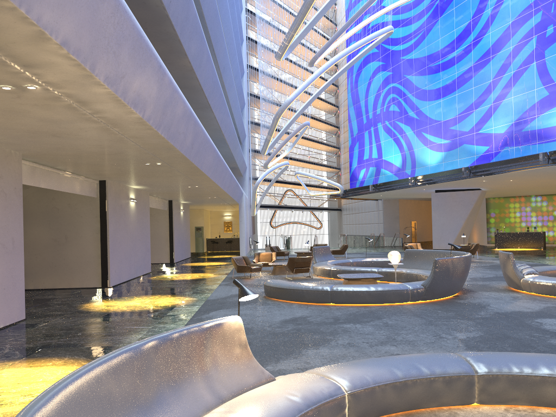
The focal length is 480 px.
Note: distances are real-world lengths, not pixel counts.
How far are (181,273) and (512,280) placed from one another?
12589mm

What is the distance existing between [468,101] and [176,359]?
2770 cm

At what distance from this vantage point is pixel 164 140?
901cm

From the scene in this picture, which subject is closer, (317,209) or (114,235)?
(114,235)

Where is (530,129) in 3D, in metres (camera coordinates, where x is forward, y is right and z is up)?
(23.34, 12.26, 4.63)

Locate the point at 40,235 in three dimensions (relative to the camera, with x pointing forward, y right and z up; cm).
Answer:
(1535, -756, -35)

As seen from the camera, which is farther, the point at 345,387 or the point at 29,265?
the point at 29,265

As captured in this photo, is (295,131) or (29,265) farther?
(295,131)

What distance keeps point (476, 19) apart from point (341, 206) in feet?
126

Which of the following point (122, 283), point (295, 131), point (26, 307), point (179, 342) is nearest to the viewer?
point (179, 342)

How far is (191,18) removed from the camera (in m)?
10.8

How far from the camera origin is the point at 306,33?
19881mm

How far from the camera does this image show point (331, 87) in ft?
198

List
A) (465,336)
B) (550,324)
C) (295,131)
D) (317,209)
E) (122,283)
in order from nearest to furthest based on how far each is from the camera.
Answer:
(465,336)
(550,324)
(122,283)
(295,131)
(317,209)

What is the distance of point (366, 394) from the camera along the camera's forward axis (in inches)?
165

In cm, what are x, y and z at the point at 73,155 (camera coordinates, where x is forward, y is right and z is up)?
(1040, -442, 151)

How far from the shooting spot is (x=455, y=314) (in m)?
9.26

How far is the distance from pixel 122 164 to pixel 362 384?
9.52 meters

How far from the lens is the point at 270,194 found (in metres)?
46.8

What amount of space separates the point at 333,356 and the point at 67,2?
5069mm

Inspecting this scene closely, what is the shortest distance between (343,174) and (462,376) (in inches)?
2176

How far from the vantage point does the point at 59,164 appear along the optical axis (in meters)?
11.7

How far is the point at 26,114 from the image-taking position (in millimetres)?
6783
